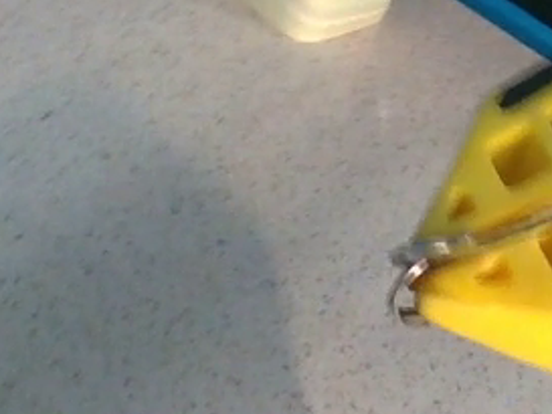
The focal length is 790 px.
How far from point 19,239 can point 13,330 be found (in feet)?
0.175

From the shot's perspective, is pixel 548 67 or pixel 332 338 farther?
pixel 332 338

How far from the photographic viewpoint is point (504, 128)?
0.475ft

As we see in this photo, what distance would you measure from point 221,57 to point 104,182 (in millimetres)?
150

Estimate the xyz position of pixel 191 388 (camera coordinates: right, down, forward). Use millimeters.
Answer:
(-38, 84, 378)

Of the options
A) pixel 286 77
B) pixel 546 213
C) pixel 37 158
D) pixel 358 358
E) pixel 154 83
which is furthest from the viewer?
pixel 286 77

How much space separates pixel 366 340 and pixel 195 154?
154 millimetres

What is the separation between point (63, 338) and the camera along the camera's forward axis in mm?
380

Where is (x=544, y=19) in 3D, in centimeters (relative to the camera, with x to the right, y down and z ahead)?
(26.4, -18.6, 74.3)

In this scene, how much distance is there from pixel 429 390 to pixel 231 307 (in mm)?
112

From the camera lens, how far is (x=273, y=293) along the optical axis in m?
0.427

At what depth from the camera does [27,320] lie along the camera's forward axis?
0.383m

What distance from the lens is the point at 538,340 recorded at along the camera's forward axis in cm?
14.0

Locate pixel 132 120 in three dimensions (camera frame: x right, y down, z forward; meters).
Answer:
(-0.085, -0.053, 0.491)

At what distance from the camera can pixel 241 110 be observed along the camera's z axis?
52.3cm

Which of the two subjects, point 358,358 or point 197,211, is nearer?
point 358,358

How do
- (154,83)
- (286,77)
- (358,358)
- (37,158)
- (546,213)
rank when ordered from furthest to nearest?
(286,77) → (154,83) → (37,158) → (358,358) → (546,213)

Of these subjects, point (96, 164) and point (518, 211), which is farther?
point (96, 164)

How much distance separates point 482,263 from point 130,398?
0.858ft

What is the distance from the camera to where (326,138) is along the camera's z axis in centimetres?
52.6

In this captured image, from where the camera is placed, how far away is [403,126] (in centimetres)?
55.8

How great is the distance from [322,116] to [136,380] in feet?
0.784

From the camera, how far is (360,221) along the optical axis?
481mm
